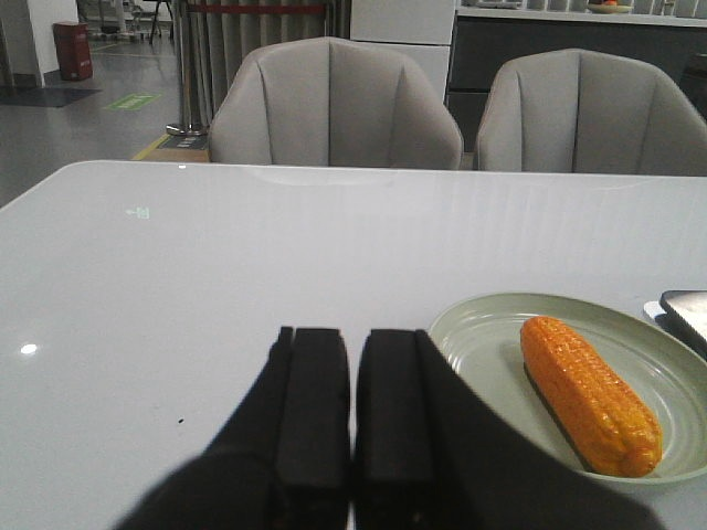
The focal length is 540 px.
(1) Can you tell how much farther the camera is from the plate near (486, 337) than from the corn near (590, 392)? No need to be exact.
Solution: 105mm more distance.
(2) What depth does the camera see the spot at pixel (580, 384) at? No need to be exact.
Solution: Maybe 331mm.
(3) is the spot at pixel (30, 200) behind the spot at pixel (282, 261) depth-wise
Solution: Yes.
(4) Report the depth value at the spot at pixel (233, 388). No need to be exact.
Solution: 381mm.
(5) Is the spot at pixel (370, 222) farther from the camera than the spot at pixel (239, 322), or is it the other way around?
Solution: Probably the spot at pixel (370, 222).
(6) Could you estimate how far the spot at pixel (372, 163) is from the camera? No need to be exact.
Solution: About 1114mm from the camera.
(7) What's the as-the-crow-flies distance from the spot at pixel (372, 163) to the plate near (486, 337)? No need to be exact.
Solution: Straight line: 727mm.
